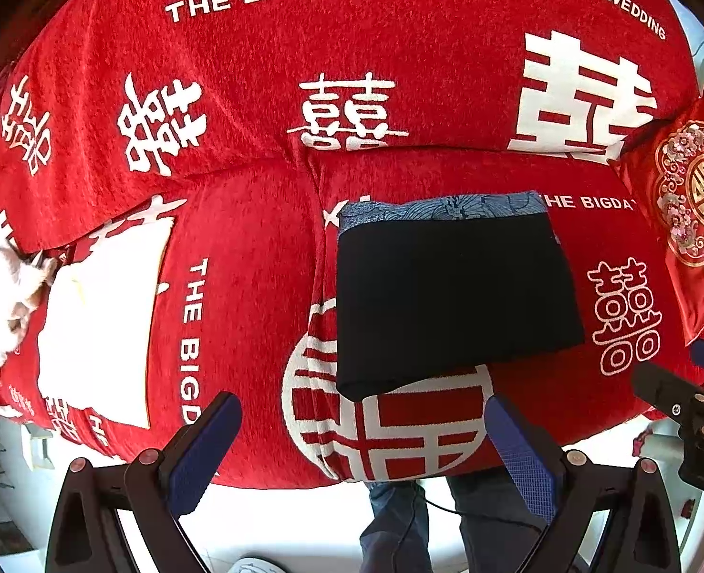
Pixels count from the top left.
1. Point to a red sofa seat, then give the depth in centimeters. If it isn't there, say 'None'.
column 245, row 280, 40.2 centimeters
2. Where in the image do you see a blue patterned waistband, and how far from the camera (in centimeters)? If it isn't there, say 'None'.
column 446, row 207, 31.7 centimeters
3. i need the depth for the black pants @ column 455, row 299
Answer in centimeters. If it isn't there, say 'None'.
Looks like 27.7 centimeters.
